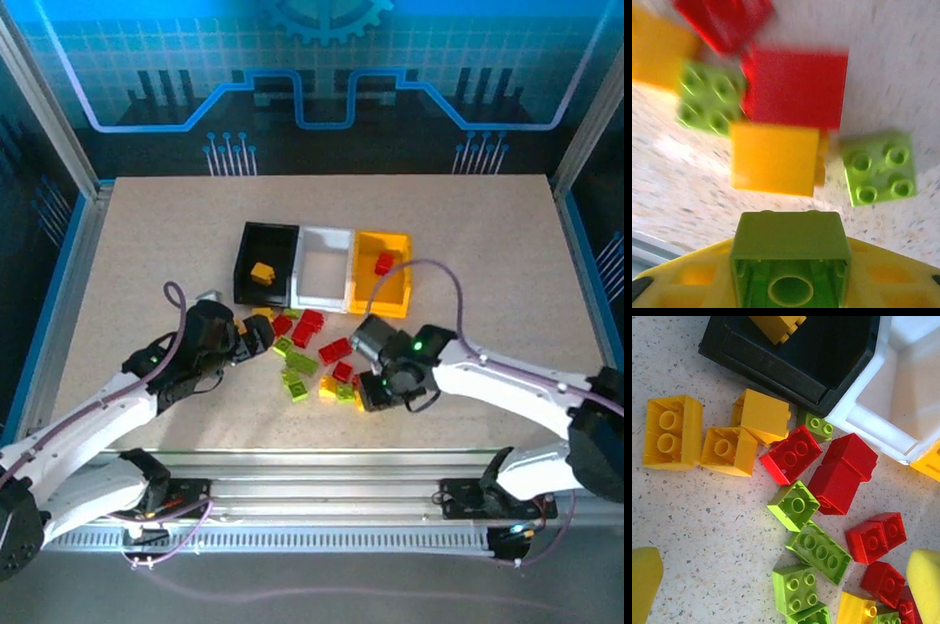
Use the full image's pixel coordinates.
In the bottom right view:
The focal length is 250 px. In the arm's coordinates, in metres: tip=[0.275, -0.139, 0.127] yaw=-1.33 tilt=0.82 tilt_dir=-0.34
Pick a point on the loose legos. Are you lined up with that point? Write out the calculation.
Loose legos: at (838, 476)
Where the gripper would land if lowered straight down: (708, 537)
Offset right in the image ~ 0.105 m
Offset up in the image ~ 0.051 m
Image right, in the arm's axes = (cos(yaw), sin(yaw)) = (cos(-1.33), sin(-1.33)) = (0.238, -0.971)
Image up, in the arm's axes = (-sin(yaw), cos(yaw)) = (0.971, 0.238)
Move = offset right * image right + offset up * image up = 0.105 * (0.238, -0.971) + 0.051 * (0.971, 0.238) = (0.075, -0.090) m
Target = tip + move = (0.275, -0.139) + (0.075, -0.090) = (0.350, -0.229) m
Distance to move = sqrt(0.075**2 + (-0.090)**2) = 0.117 m
Lined up (within 0.02 m)? 0.117 >= 0.02, so no
